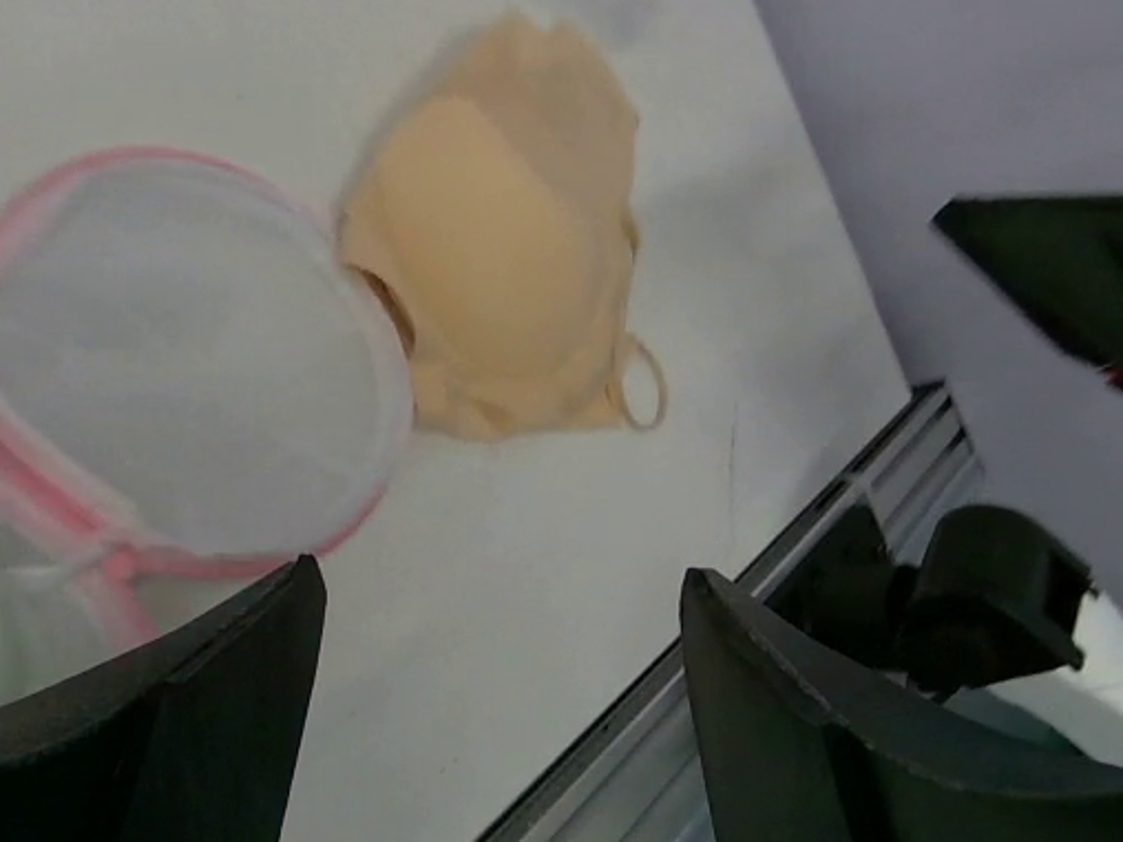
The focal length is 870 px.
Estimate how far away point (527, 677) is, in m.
0.400
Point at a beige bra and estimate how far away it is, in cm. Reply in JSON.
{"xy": [485, 219], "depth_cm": 37.7}
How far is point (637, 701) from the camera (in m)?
0.443
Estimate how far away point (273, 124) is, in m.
0.360
